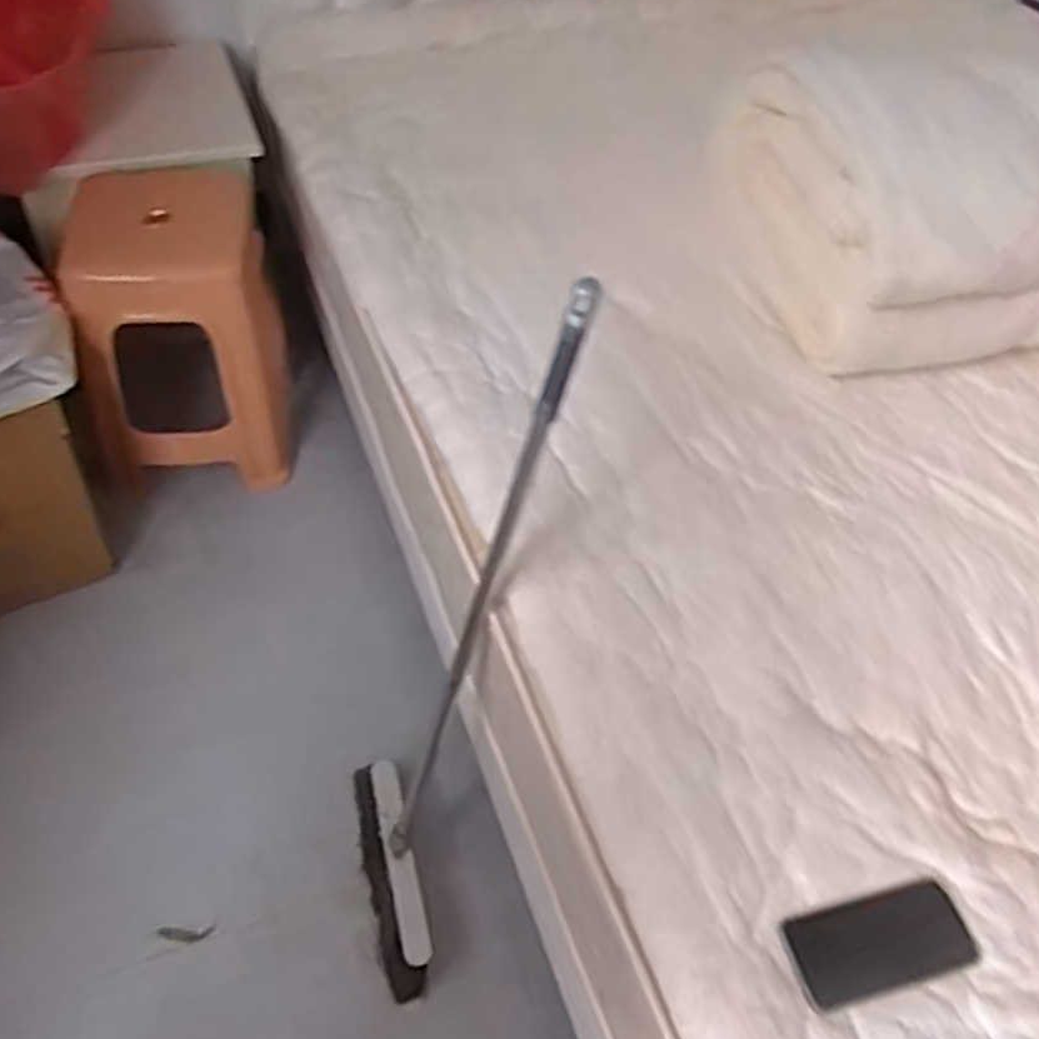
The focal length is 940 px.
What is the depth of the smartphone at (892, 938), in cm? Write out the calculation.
Edge pixels: (795, 967), (962, 916)
Physical size across the view: about 16.0 cm
Apparent size = sqrt((962 - 795)^2 + (967 - 916)^2) = 175 px
Depth = focal length * physical size / apparent size = 940 * 16.0 / 175 = 85.9 cm
